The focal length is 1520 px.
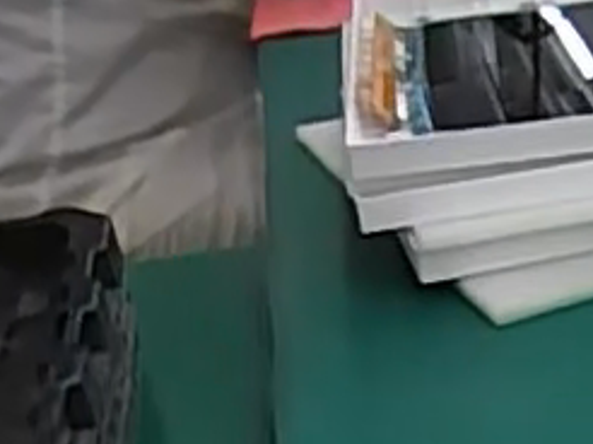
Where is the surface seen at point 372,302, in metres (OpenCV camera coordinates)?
(0.040, 0.043, 0.809)

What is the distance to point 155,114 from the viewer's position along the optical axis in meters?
1.674

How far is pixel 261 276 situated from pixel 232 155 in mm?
819

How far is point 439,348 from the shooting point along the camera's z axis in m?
0.767

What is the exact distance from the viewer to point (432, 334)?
78.1 cm

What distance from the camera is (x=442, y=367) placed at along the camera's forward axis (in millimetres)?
753

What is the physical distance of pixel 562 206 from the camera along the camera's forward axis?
80.0 cm

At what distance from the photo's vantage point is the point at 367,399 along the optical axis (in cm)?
73.7

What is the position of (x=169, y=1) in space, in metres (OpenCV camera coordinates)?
(-0.140, -0.245, 1.726)

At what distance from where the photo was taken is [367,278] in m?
0.830

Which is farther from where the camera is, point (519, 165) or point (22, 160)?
point (22, 160)

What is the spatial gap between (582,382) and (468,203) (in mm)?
122

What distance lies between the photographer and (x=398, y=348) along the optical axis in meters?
0.770

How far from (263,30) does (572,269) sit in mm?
750

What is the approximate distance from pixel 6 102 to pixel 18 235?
86.8 cm

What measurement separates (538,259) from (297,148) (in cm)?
33.3

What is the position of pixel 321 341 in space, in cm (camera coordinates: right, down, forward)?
(1.3, 6.1, 77.5)

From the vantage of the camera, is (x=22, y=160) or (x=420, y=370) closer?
(x=420, y=370)

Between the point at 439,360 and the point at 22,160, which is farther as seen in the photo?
the point at 22,160

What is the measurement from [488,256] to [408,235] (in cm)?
4.4

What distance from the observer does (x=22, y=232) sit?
81.6 centimetres
